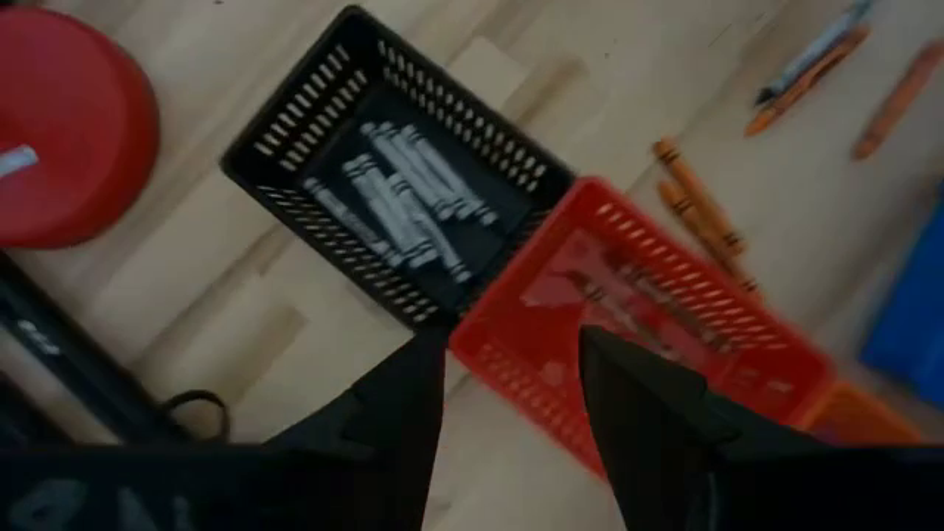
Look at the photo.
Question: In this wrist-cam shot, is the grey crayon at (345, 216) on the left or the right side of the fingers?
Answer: left

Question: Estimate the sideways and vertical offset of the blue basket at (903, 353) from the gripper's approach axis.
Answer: Shift 0.206 m to the right and 0.066 m down.

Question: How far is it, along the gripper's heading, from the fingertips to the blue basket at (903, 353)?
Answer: Around 0.114 m to go.

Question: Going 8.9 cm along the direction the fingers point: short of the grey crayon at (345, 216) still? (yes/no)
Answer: yes

